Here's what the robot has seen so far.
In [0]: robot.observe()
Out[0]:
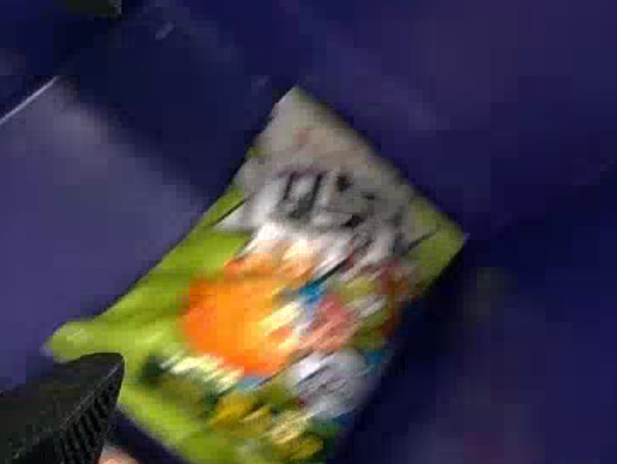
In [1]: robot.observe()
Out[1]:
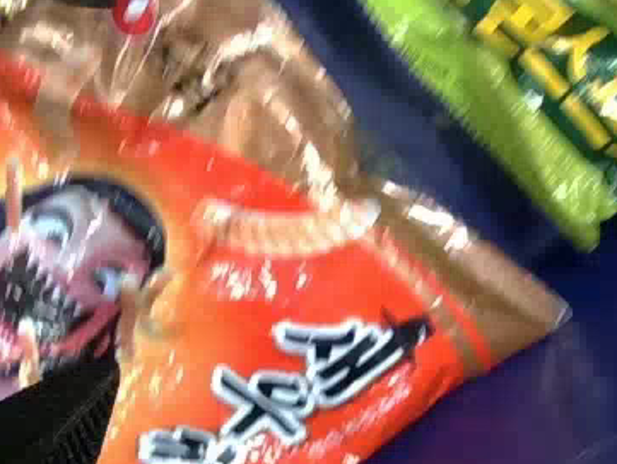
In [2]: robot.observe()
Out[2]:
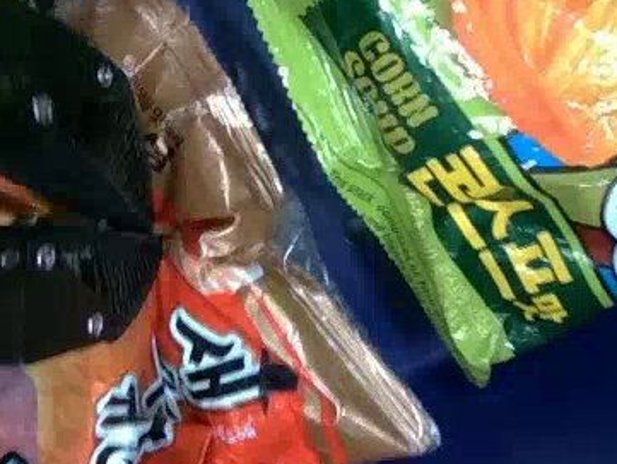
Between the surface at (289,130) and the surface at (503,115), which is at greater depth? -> The surface at (289,130).
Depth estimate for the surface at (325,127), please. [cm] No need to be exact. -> Around 21 cm.
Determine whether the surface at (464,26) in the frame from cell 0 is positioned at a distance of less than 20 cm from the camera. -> no
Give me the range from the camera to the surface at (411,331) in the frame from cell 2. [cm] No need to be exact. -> Estimated at 26 cm.
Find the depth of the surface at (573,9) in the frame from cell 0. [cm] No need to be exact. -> It's 29 cm away.
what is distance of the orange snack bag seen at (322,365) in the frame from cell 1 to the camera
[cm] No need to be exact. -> The camera is 20 cm from the orange snack bag seen at (322,365) in the frame from cell 1.
